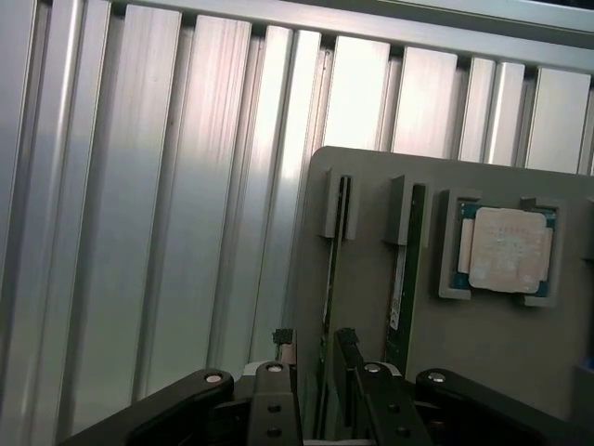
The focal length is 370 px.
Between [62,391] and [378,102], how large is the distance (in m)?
0.243

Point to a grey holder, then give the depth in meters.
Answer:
(483,352), 0.202 meters

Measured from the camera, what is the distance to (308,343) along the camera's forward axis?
0.655 feet

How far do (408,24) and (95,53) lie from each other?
0.179 meters

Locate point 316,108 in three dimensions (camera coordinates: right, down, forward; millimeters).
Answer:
(11, -68, 208)

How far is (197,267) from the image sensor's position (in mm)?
206

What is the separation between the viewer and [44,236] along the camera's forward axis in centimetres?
20.3

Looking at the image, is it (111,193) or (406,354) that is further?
(111,193)

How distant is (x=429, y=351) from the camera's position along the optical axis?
0.201 m

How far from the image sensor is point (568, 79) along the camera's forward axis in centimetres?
21.1

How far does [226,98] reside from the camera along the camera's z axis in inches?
8.12

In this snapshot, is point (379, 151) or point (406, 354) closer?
point (406, 354)

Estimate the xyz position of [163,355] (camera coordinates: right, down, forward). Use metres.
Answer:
(-0.075, 0.072, 0.206)

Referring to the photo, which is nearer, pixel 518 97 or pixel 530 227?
pixel 530 227

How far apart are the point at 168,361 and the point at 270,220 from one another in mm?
99

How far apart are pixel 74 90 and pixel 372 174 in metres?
0.173

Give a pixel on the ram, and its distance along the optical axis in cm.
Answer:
(334, 251), 18.5 cm

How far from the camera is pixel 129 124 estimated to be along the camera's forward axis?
20.4 cm

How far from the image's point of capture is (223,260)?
20.7 centimetres
